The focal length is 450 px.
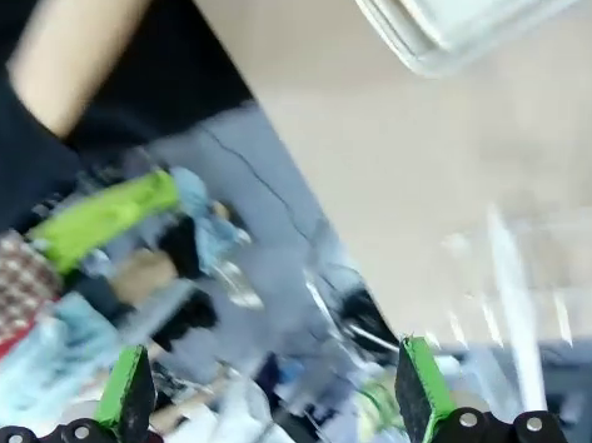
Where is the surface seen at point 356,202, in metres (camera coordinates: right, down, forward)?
(0.073, -0.023, 0.546)

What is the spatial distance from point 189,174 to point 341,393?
5.050 feet

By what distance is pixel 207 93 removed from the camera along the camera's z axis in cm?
61.7

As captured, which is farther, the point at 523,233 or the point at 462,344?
the point at 462,344

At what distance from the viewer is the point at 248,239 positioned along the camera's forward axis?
229.6 centimetres

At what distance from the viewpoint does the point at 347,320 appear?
6.873 feet

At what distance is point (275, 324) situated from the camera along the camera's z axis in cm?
262.6

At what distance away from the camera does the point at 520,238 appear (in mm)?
434

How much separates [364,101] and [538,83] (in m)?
0.183

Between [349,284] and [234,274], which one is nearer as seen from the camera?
[349,284]

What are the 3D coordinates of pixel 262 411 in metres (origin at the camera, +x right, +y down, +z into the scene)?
(-0.179, 1.076, 2.419)

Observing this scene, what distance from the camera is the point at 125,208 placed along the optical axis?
2.072m

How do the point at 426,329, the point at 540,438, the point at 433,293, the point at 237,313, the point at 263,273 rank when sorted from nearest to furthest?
the point at 540,438, the point at 433,293, the point at 426,329, the point at 263,273, the point at 237,313

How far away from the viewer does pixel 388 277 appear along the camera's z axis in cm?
58.5

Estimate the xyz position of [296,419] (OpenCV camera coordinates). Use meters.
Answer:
(0.014, 1.135, 2.433)

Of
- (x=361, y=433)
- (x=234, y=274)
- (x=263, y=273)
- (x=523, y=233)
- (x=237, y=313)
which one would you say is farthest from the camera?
(x=237, y=313)

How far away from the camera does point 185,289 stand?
8.238ft

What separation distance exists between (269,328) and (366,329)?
807 millimetres

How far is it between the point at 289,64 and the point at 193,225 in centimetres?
171.1

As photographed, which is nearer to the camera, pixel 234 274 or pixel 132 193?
pixel 132 193

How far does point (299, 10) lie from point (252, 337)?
266.3cm

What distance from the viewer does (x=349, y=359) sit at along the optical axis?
7.530ft

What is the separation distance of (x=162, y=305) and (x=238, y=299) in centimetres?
49.9
